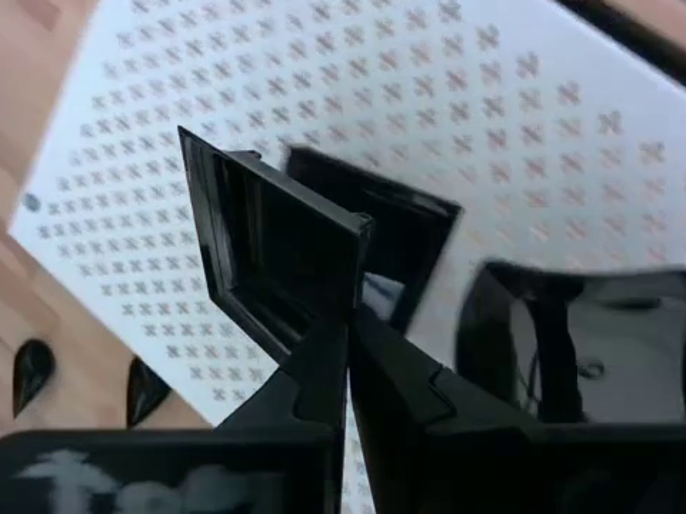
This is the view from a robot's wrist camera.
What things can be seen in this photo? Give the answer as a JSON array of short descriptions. ["white patterned sheet", "light brown wood-look surface", "black open box-like object", "black container with a pale interior", "black gripper", "two small black pointed objects"]
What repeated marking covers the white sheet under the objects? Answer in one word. Crosses
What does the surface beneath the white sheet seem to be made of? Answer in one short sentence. It seems to be made of wood.
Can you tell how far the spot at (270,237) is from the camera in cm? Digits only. 12.8
